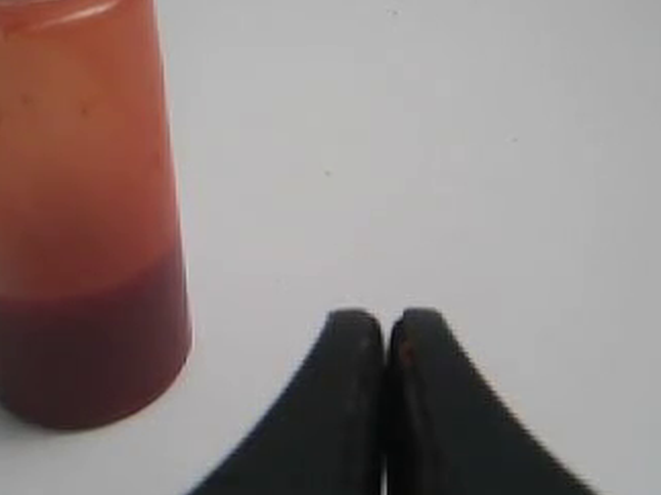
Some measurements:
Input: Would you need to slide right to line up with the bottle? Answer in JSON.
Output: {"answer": false}
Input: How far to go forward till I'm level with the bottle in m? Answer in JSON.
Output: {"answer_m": 0.156}
